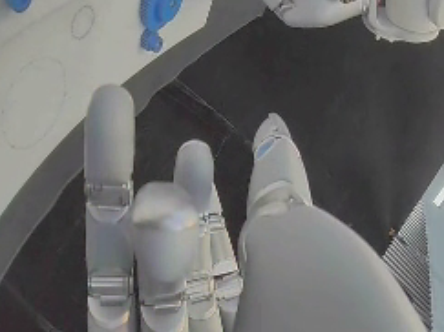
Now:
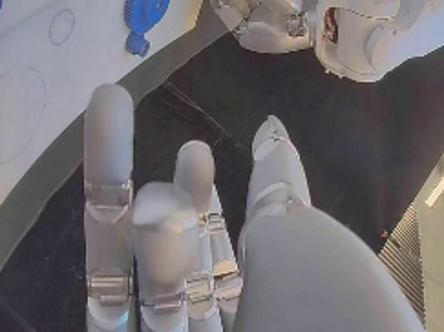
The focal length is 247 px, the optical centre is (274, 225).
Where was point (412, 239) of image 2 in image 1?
[419, 238]
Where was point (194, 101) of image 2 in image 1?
[203, 98]
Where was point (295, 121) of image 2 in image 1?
[300, 119]
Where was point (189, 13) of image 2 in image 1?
[200, 12]
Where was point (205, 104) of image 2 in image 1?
[214, 102]
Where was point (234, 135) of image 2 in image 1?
[243, 132]
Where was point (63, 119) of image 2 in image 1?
[80, 110]
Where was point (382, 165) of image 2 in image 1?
[390, 163]
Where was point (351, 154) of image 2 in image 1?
[359, 151]
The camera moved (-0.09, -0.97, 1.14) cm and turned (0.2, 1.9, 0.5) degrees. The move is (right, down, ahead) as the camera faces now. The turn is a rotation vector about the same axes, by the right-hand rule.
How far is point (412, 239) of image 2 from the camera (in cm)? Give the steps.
Same point in image 1: (419, 238)
Lens distortion: too large to triangulate
Estimated depth ≈ 170.8 cm
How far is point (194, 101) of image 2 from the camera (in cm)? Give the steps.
Same point in image 1: (203, 98)
Lens distortion: too large to triangulate
Estimated depth ≈ 91.4 cm
